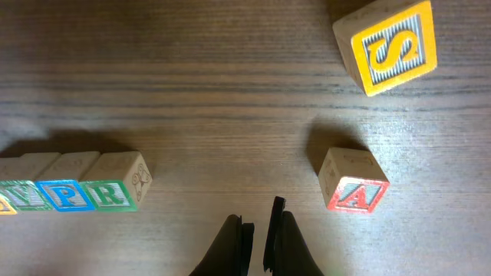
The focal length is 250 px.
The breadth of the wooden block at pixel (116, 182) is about 1.8in.
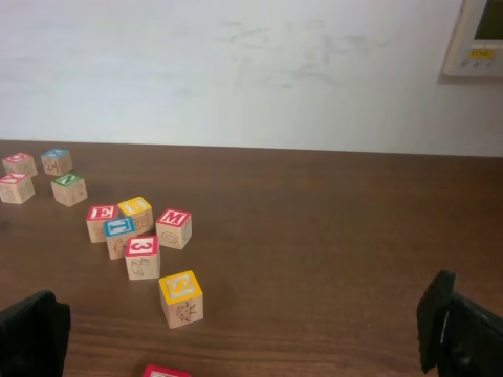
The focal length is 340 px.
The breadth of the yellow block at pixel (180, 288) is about 1.1in.
